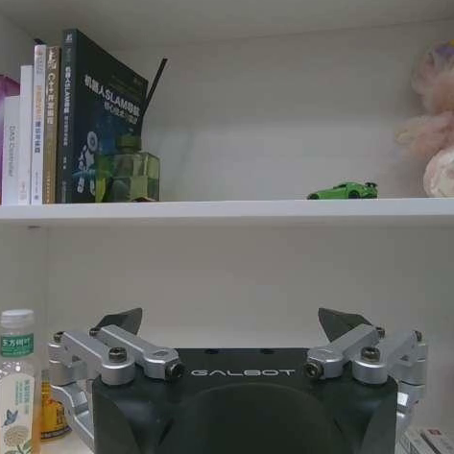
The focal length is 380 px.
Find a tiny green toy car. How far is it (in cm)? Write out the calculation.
Position in the image: (354, 190)
Edges: (317, 191), (376, 190)
Size in pixels = sqrt((376 - 317)^2 + (191 - 190)^2) = 59 px
Actual size: about 6.7 cm
Distance from the camera = focal length * actual size / size in pixels = 380 * 6.7 / 59 = 43.2 cm
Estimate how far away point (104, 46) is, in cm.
70.6
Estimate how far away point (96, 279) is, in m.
0.709
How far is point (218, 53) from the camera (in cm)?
67.9
